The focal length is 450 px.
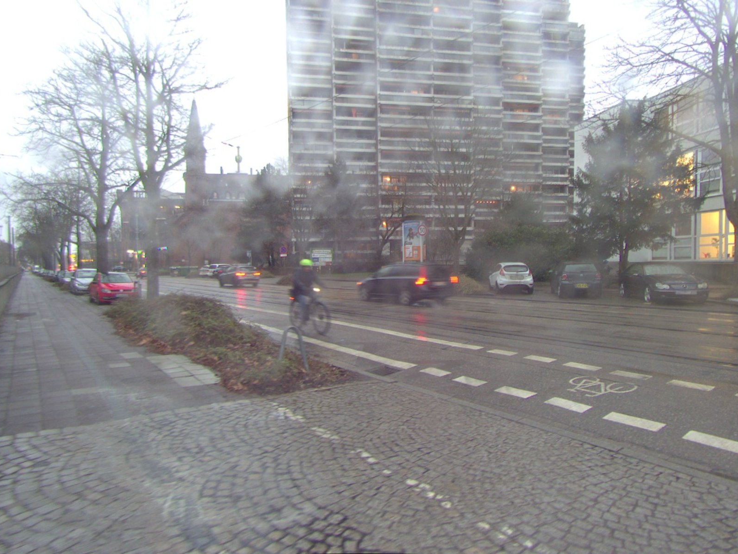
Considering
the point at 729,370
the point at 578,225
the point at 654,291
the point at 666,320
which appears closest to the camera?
the point at 729,370

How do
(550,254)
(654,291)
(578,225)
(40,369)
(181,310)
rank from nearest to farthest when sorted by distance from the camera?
1. (40,369)
2. (181,310)
3. (654,291)
4. (578,225)
5. (550,254)

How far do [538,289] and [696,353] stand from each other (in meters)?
14.9

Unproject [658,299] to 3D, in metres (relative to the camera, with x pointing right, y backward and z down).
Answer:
(10.14, -15.98, 0.76)

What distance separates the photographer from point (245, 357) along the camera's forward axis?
7.73 metres

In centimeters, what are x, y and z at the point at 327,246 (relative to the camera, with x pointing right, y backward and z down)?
(-555, -6017, -386)

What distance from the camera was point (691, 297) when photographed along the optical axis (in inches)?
623

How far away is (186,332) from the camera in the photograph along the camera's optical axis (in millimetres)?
8703

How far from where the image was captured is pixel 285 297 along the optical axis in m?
11.6

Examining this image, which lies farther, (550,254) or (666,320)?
(550,254)

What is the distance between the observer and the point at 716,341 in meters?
8.01

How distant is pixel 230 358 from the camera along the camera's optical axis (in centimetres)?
759

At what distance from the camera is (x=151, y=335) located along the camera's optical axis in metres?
9.13

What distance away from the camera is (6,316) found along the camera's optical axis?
44.8 feet

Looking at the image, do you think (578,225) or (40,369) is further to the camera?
(578,225)

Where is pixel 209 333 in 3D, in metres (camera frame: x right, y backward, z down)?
(-3.02, -8.58, 1.03)

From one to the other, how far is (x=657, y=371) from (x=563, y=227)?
2522cm

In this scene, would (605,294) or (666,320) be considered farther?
(605,294)

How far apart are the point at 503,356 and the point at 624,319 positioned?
17.5ft

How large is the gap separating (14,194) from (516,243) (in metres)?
27.7

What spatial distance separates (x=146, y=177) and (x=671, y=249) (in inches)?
1213

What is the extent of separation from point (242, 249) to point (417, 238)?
45427mm

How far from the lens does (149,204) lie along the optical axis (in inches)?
555
